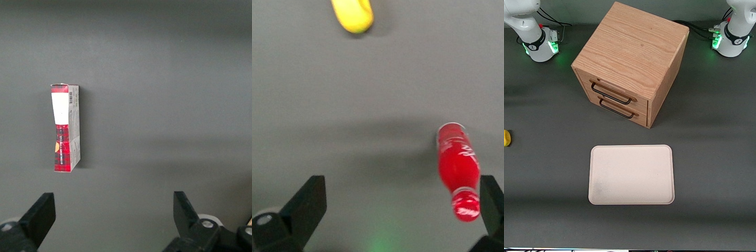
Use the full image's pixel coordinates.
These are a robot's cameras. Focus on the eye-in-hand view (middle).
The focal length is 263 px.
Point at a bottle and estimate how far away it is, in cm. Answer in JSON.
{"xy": [458, 172], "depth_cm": 28.8}
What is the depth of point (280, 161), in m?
0.447
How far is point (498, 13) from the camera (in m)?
0.389
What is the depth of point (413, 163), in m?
0.445
